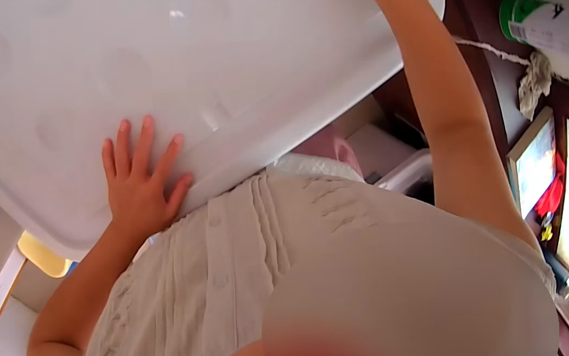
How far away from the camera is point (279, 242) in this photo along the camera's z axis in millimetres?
314

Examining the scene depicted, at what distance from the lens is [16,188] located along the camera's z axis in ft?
1.295

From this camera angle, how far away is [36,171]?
1.274ft

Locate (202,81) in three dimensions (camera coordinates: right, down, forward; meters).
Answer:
(-0.099, -0.119, 0.391)

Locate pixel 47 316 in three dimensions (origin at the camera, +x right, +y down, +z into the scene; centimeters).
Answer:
(-27.8, 18.8, 31.4)

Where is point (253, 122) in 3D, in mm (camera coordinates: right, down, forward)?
(-40, -73, 435)

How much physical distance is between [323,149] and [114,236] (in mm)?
402

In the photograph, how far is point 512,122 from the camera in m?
0.559

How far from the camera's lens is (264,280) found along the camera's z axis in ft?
0.901

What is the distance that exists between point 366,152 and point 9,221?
4.002 feet

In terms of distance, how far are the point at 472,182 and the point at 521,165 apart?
17.90 inches

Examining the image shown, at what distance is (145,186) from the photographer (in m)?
0.411

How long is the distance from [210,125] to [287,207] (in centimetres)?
15.9

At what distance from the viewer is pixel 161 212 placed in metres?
0.429

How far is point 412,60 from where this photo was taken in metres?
0.345

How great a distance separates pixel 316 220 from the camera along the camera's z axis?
1.057 ft
